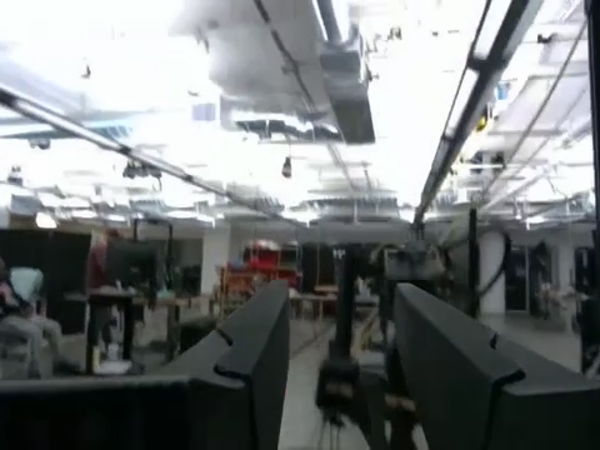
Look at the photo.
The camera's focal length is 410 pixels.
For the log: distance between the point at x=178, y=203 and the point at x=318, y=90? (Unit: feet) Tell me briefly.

About 7.7 ft.

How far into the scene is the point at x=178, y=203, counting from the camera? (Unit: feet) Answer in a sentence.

I'd estimate 15.9 ft.

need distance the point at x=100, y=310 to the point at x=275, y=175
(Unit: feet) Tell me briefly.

Straight line: 7.5 ft.

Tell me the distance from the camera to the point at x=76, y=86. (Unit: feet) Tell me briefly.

11.2 ft.

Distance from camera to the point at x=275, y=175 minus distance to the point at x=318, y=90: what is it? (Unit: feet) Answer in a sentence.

I'd say 4.6 ft.

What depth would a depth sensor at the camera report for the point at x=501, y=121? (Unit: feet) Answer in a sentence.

I'd say 11.7 ft.

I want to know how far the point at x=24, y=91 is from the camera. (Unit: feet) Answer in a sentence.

That's 11.4 ft.

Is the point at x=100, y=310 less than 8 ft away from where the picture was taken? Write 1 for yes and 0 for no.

0

